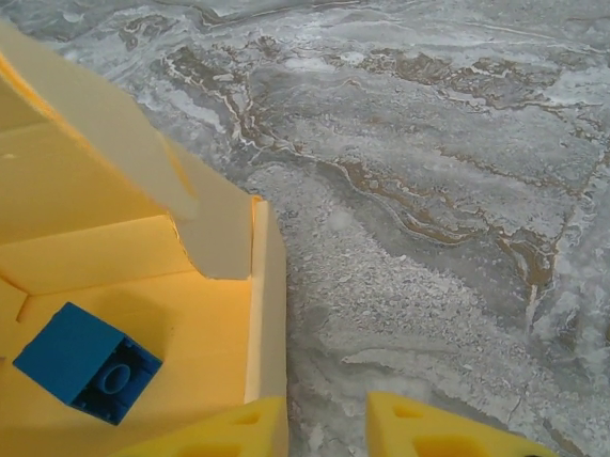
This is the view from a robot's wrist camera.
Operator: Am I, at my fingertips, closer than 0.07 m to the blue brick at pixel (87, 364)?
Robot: no
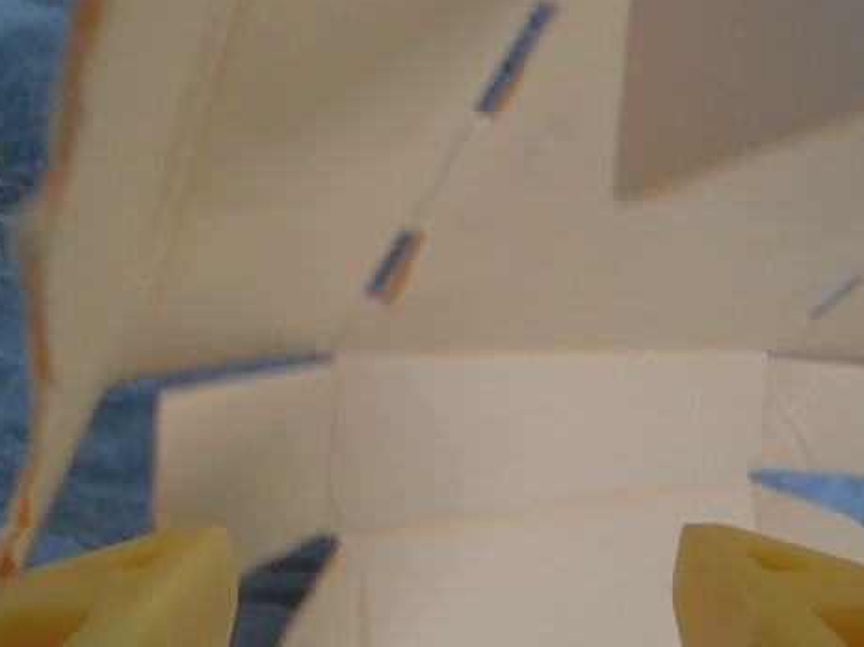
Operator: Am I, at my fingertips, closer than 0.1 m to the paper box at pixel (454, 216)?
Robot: yes
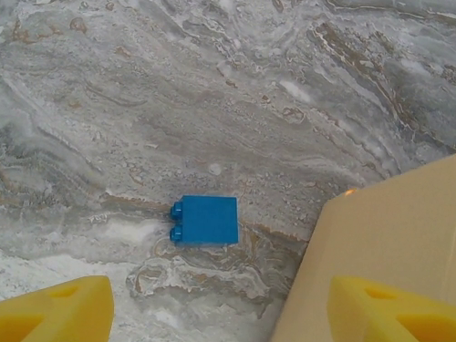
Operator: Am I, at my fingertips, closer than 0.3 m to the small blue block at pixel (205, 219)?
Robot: yes
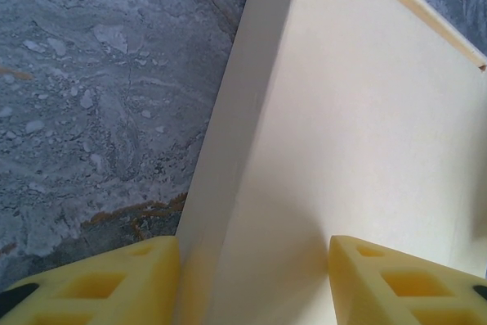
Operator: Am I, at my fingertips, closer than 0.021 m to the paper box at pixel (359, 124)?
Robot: no
